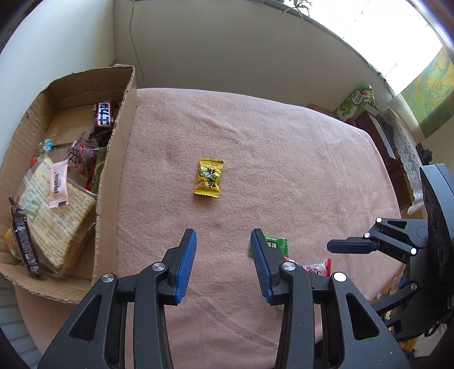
Splitting the image down the middle and listing items per half, on which half's list, right or left, does the open brown cardboard box at pixel column 113, row 159 not appear?
1) right 2) left
Answer:
1) right
If the image were cropped to keep only x < width / 2, would the part of the open brown cardboard box at pixel column 113, row 159 be cut out?
1) yes 2) no
Answer:
2) no
